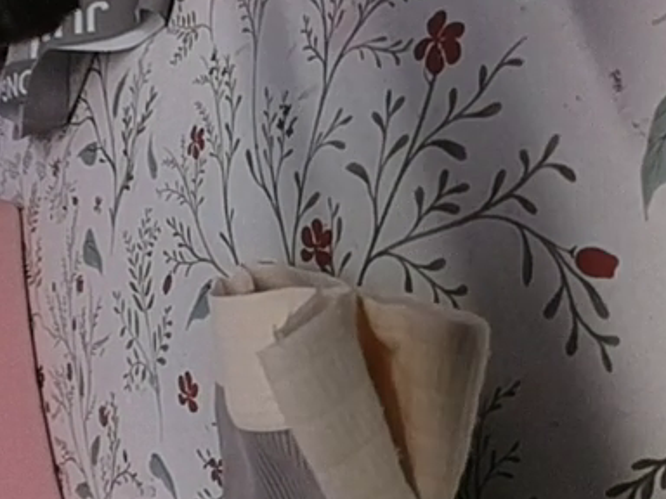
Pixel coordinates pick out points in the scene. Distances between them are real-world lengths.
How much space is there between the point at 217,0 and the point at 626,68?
0.613ft

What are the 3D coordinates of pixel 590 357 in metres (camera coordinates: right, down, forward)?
(0.059, 0.025, 0.126)

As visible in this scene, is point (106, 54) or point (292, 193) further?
point (106, 54)

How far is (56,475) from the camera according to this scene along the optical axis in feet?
1.15

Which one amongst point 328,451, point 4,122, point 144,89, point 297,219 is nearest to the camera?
point 328,451

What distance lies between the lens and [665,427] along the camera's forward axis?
11.2 centimetres

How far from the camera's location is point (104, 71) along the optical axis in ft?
1.08

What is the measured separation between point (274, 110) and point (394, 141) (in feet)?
0.20

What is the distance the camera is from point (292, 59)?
0.678 feet

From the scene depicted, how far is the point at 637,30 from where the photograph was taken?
0.398 ft

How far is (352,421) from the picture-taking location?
3.00 inches

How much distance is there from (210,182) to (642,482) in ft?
0.61

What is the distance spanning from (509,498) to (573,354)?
0.04 metres

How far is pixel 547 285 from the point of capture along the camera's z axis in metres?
0.14

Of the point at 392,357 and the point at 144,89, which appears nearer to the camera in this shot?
the point at 392,357

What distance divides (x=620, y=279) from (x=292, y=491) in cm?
12.6

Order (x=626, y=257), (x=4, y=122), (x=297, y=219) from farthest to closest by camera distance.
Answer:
(x=4, y=122)
(x=297, y=219)
(x=626, y=257)

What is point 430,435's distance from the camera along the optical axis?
0.08 m

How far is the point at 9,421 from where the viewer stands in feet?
1.12

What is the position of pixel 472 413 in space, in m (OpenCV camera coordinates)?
(0.021, 0.025, 0.086)

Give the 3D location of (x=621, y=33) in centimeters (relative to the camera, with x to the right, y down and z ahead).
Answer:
(6.9, -5.3, 12.4)

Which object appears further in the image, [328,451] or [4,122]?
[4,122]
